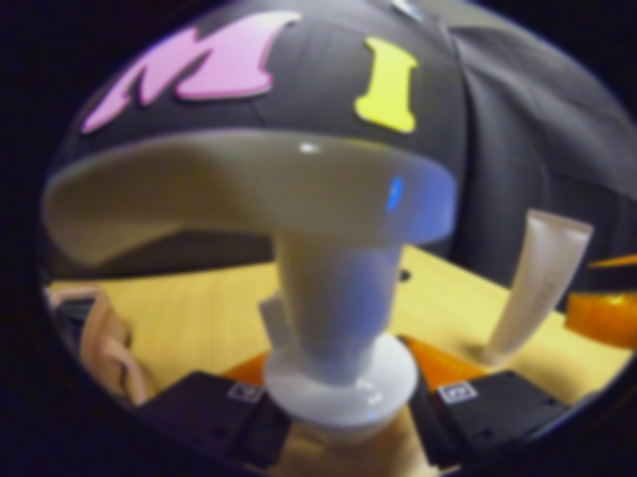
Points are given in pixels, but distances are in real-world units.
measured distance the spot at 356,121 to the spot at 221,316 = 43 cm
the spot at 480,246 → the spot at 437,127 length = 43 cm
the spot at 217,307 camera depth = 28 cm
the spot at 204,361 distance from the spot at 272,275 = 21 cm
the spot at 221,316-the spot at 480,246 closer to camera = the spot at 221,316
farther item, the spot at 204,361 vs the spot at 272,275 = the spot at 272,275
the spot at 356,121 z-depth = 35 cm
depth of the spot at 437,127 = 42 cm
